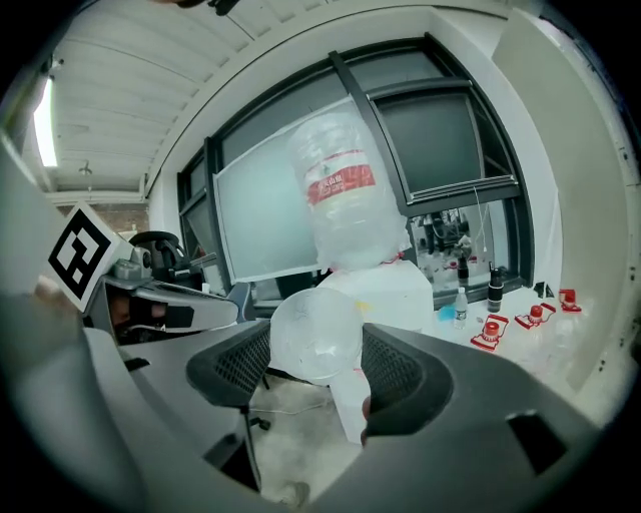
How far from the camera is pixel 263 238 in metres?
1.283

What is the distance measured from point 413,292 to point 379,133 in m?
0.951

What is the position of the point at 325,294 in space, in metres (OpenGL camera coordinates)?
(0.004, -0.031, -0.110)

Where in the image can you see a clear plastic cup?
(311, 332)

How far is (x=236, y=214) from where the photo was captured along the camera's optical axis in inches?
53.65

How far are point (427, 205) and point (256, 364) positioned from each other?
0.994 metres

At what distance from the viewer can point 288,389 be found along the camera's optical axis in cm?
85.3

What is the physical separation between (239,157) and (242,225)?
0.696 m

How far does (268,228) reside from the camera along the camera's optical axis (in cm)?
124.7

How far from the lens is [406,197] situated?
0.779 m

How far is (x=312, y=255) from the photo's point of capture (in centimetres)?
114.4

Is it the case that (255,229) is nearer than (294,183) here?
No

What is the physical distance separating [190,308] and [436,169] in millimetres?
1261

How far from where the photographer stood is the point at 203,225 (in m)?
1.668

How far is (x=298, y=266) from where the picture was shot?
120.0 centimetres

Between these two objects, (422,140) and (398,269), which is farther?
(422,140)

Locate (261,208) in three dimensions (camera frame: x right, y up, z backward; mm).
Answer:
(-504, 384, -1241)

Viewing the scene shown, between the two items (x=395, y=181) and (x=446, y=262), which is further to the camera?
(x=446, y=262)
